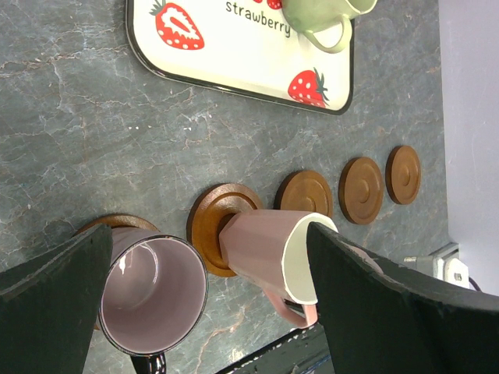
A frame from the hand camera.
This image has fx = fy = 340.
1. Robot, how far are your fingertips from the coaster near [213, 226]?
~23 centimeters
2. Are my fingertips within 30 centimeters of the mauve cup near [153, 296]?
yes
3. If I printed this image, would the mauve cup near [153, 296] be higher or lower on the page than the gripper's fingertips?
lower
